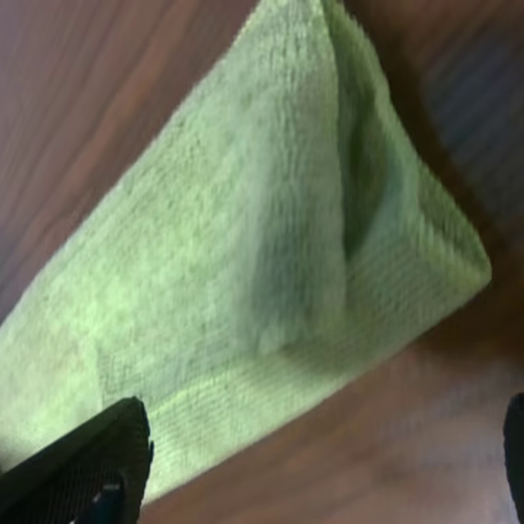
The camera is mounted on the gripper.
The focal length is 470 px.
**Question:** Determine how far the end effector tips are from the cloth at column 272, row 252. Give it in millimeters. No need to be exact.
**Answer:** The gap from the gripper tips to the cloth is around 45 millimeters.

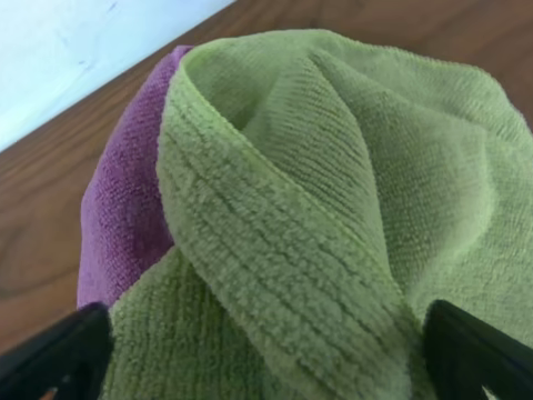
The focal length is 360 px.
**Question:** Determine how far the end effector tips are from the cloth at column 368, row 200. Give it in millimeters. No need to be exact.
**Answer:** The gap from the gripper tips to the cloth at column 368, row 200 is around 45 millimeters.

